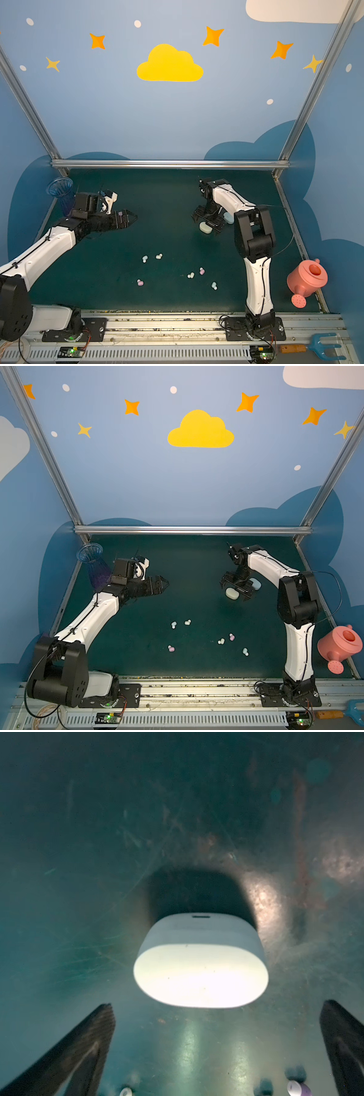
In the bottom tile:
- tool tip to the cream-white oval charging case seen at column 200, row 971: 22 mm.
